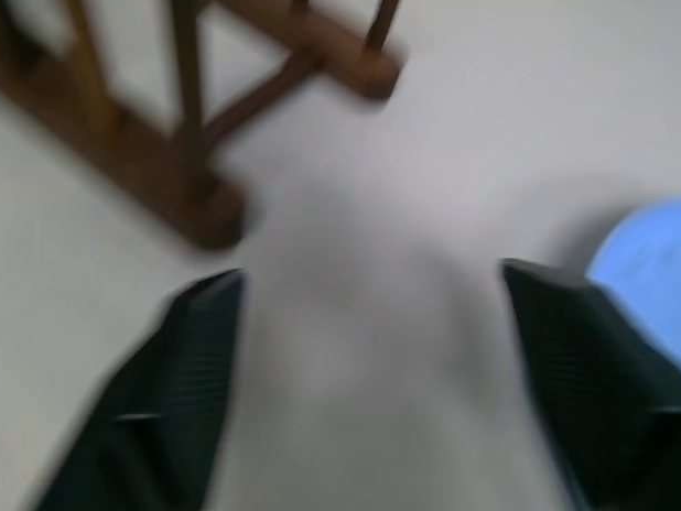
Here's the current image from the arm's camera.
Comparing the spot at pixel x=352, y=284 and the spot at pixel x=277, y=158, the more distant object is the spot at pixel x=277, y=158.
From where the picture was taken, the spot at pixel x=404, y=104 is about 18.7 cm away.
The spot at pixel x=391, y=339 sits 12.8 cm from the camera.
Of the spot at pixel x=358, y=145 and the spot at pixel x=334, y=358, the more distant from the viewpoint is the spot at pixel x=358, y=145.
